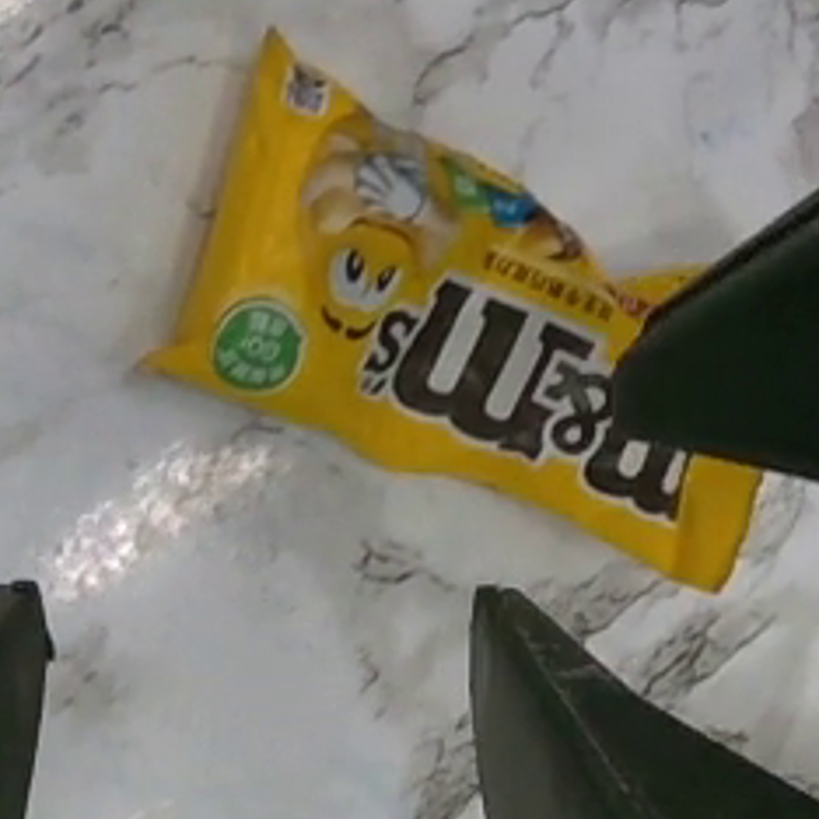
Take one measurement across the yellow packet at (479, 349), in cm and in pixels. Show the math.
True span ~ 5.1 cm
Opposite edges: (429, 469), (541, 205)
Span in pixels = sqrt((541 - 429)**2 + (469 - 205)**2) = 287 px
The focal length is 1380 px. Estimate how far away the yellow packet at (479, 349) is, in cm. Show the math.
Depth = focal length * true span / span in pixels = 1380 * 5.1 / 287 = 24.5 cm
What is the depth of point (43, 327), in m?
0.227
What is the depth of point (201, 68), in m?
0.237
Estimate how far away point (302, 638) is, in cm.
25.3
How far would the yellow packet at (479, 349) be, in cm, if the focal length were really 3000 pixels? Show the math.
Depth = focal length * true span / span in pixels = 3000 * 5.1 / 287 = 53.3 cm
